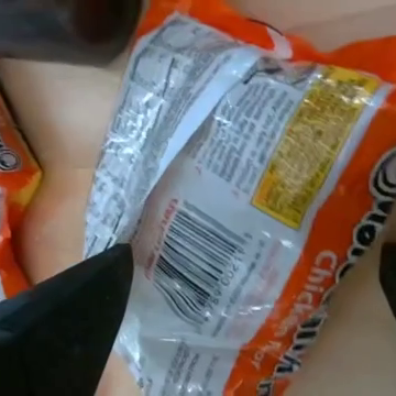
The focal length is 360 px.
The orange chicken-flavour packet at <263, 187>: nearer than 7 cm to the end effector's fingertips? yes
